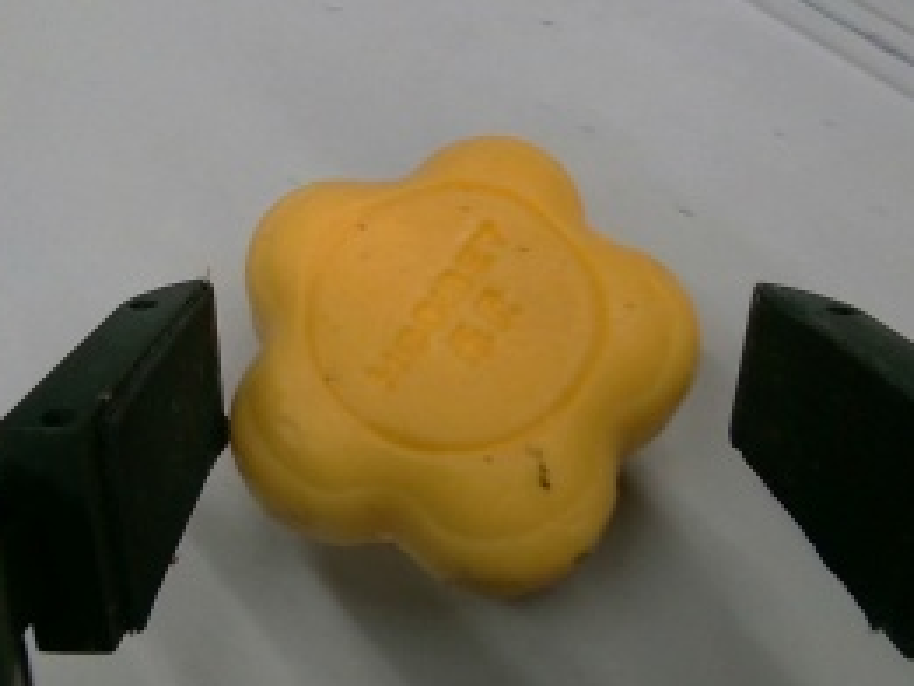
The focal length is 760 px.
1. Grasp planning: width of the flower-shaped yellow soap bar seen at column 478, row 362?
0.059m.
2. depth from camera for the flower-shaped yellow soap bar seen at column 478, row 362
0.094m.
